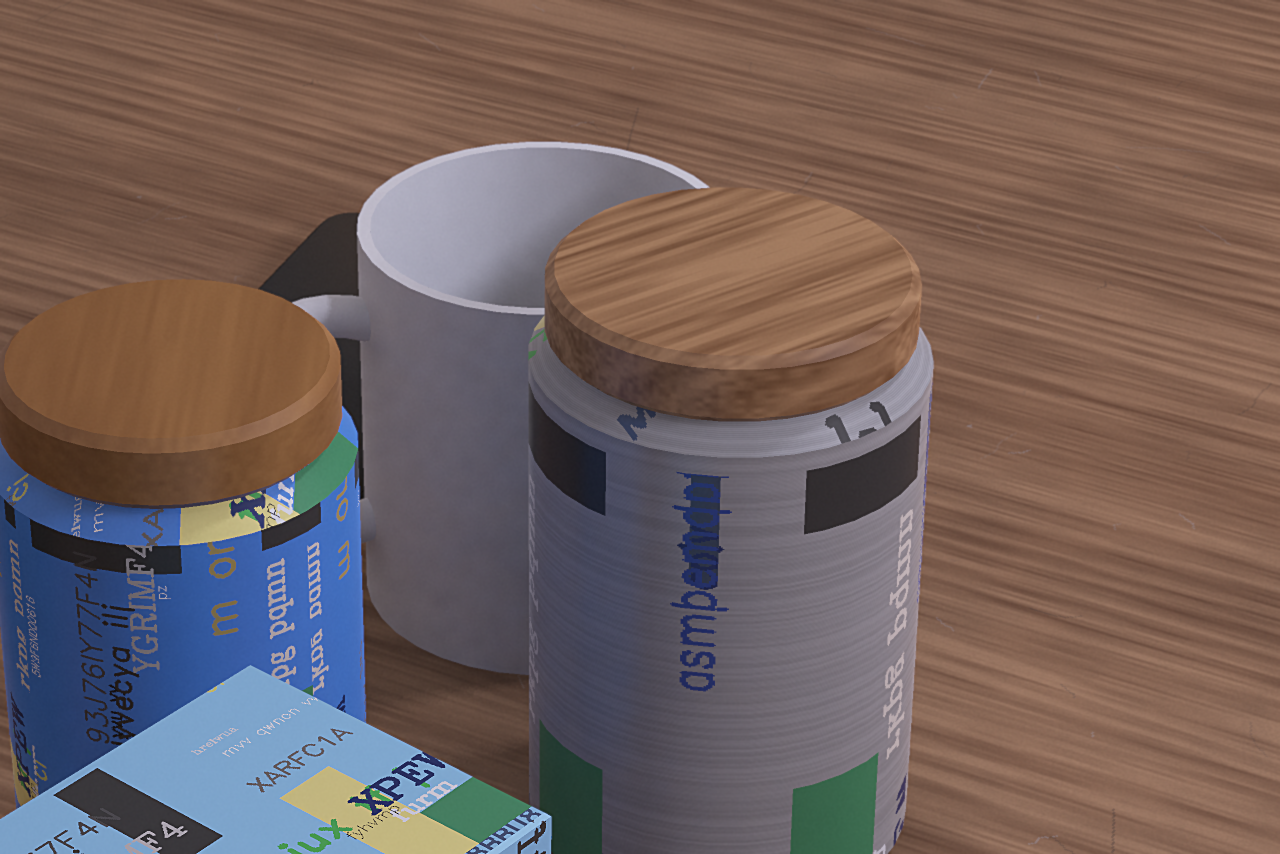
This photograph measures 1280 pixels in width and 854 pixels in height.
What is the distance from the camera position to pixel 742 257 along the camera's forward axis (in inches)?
29.85

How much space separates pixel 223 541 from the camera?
67.8 cm

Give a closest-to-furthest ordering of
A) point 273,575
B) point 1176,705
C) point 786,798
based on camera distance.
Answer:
point 273,575 < point 786,798 < point 1176,705

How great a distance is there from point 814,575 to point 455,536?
13.7 centimetres

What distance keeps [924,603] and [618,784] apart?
149mm

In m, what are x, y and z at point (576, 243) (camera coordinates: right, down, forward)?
(-0.013, -0.038, 0.762)

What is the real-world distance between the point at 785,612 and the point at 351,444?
10.1cm

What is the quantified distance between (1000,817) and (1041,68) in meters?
0.398

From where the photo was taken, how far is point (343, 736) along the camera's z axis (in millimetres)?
600

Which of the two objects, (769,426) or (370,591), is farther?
(370,591)

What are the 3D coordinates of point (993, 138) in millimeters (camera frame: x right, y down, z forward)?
(107, -88, 1124)

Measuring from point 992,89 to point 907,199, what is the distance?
0.271 feet

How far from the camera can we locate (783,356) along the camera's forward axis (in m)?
0.724

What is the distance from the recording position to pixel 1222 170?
1.108m

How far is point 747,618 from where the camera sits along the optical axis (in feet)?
2.453

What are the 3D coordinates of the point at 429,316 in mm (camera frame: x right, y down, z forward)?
(-47, -25, 833)

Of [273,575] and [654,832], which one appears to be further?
[654,832]

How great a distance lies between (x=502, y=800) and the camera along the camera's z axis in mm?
586

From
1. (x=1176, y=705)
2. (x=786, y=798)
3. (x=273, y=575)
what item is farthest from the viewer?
(x=1176, y=705)

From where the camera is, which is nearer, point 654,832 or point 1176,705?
point 654,832

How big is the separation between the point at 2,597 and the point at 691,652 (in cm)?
14.0

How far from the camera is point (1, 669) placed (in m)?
0.872

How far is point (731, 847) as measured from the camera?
2.548ft
